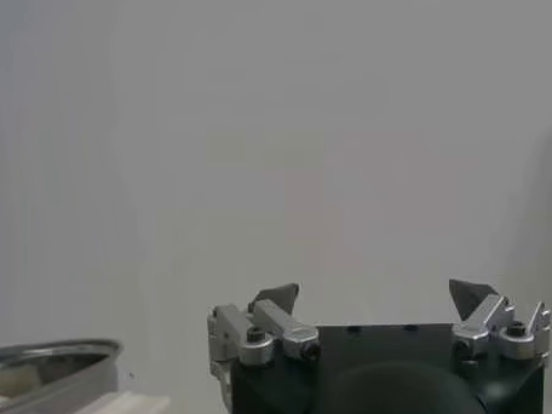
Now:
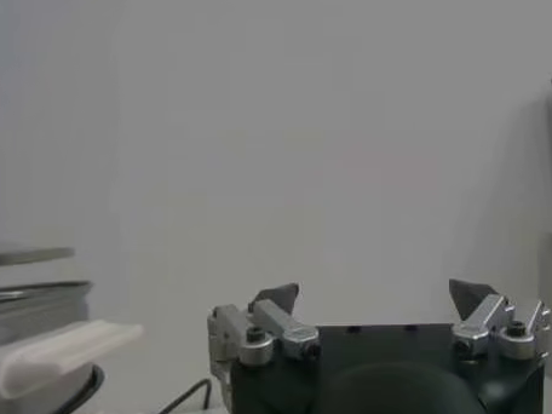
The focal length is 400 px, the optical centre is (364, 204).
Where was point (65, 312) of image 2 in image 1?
[94, 387]
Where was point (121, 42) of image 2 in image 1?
[150, 90]
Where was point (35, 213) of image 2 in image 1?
[70, 258]
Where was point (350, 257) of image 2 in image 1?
[377, 296]
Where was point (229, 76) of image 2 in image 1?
[253, 118]
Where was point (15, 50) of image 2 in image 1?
[53, 103]
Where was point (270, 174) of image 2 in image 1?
[295, 214]
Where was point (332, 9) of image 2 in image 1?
[352, 47]
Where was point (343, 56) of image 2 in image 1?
[364, 93]
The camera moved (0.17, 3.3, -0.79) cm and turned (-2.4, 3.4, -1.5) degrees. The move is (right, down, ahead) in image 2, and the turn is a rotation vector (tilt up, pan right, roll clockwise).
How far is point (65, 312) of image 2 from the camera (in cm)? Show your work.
Match in image 1: (94, 387)
Lens distortion: small
With the camera's turn undone = (94, 387) rotated by (2.4, -3.4, 1.5) degrees = (59, 367)
Disparity in y = 367 − 312 = 55 px
Pixels from centre = 367 − 204 = 163 px
Depth = (focal length × move down − pixels from centre × move ahead) ÷ disparity = (400 × 3.3 − 163 × (-0.79)) ÷ 55 = (1320 − (-128.77)) ÷ 55 = 1448.77 ÷ 55 = 26.3 cm
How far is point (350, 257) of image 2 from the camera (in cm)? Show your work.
Match in image 1: (377, 296)
Lens distortion: small
With the camera's turn undone = (377, 296) rotated by (2.4, -3.4, 1.5) degrees = (351, 279)
Disparity in y = 279 − 257 = 22 px
Pixels from centre = 279 − 204 = 75 px
Depth = (focal length × move down − pixels from centre × move ahead) ÷ disparity = (400 × 3.3 − 75 × (-0.79)) ÷ 22 = (1320 − (-59.25)) ÷ 22 = 1379.25 ÷ 22 = 62.7 cm
